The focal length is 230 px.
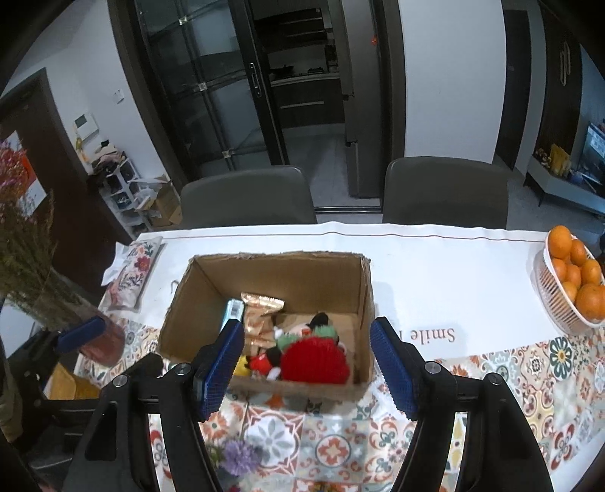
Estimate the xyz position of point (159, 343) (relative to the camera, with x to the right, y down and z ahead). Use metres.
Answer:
(-0.167, 0.095, 0.216)

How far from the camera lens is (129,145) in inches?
46.63

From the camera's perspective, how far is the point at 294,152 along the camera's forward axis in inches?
97.16

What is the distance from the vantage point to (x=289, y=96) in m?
2.487

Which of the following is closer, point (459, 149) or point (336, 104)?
point (459, 149)

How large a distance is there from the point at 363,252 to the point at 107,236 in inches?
77.77

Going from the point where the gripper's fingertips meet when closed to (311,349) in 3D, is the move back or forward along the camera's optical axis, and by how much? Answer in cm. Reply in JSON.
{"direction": "forward", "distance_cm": 10.4}

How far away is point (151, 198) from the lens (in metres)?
1.349

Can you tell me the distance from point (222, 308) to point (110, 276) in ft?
1.231

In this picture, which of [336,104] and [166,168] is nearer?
[166,168]

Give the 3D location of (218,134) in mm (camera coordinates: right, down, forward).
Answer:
(-562, -812, 1269)

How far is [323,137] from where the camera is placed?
2635 mm

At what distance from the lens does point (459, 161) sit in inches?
17.42

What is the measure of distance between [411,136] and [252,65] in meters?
0.927

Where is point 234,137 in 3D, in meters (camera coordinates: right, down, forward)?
(-0.458, -0.783, 1.292)

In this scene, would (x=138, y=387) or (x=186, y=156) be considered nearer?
(x=138, y=387)

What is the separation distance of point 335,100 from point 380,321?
3.140 metres

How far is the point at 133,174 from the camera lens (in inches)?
52.41

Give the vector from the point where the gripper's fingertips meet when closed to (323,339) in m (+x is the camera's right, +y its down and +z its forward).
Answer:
(0.019, 0.050, 0.118)

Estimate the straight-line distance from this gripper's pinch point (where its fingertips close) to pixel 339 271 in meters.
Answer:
0.159

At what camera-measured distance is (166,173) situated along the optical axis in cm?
139.2

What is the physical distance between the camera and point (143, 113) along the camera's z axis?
1.003m

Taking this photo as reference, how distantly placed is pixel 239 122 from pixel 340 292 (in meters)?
1.329

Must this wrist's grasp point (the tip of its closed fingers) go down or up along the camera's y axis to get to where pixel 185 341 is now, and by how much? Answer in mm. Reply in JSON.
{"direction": "down", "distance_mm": 70}

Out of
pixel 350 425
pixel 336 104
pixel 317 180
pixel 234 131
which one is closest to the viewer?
pixel 350 425

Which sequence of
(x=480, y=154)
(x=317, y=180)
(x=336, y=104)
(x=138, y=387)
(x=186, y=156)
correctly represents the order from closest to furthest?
(x=138, y=387), (x=480, y=154), (x=186, y=156), (x=317, y=180), (x=336, y=104)

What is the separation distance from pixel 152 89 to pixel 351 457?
1.875 metres
